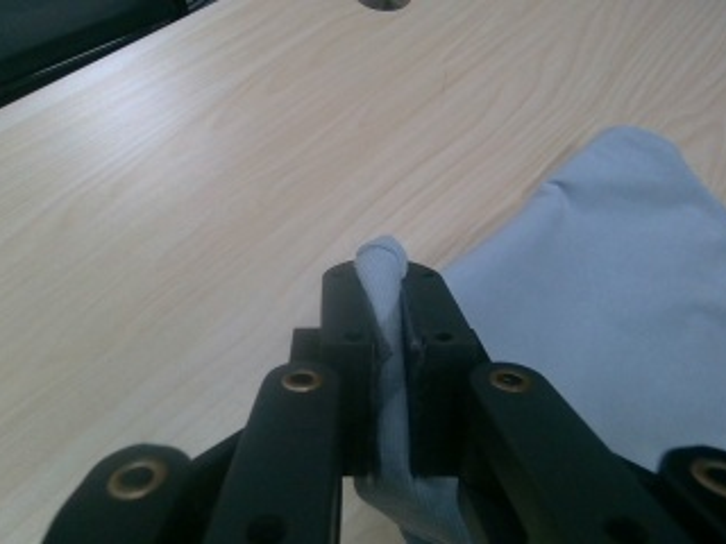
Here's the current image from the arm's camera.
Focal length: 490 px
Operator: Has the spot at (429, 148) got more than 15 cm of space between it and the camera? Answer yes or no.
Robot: yes
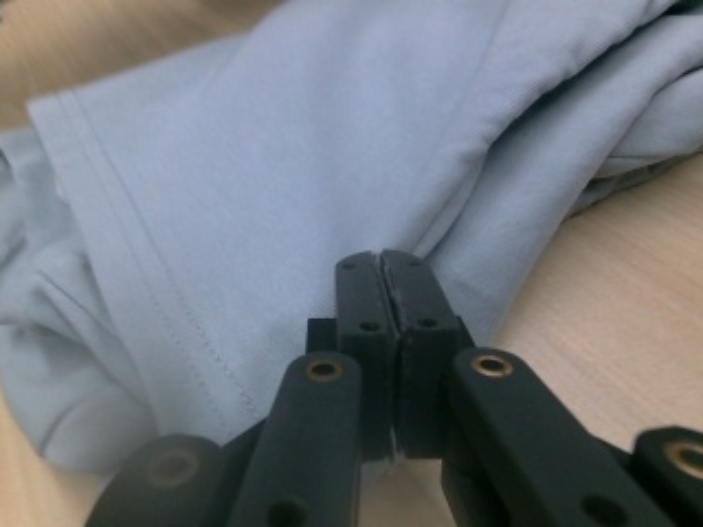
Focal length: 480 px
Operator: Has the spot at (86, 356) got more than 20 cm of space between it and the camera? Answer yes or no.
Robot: no
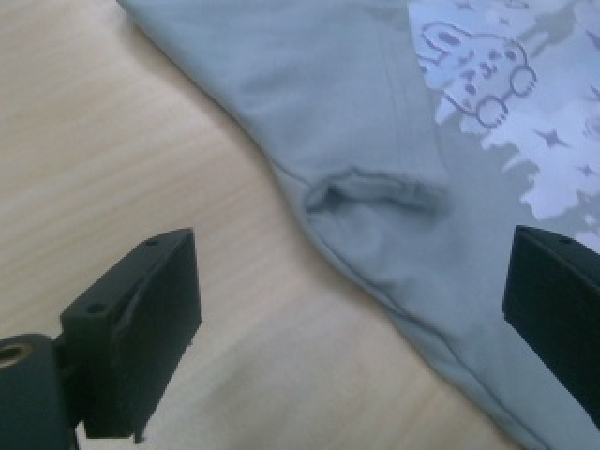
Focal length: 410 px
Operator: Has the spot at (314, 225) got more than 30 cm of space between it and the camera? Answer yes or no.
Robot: no
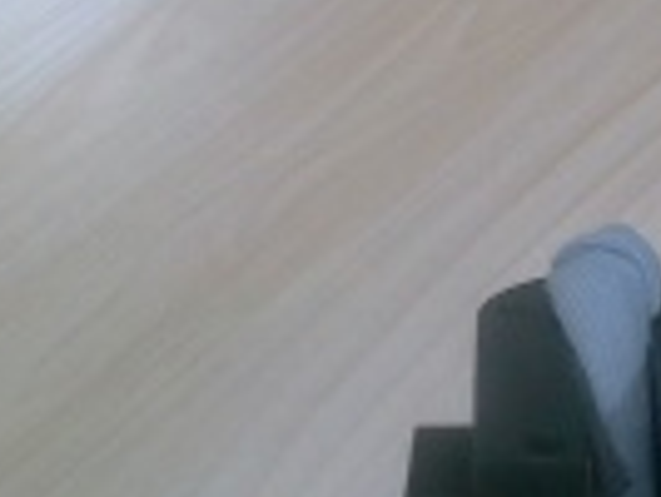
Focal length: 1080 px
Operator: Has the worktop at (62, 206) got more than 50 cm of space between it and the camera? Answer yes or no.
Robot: no
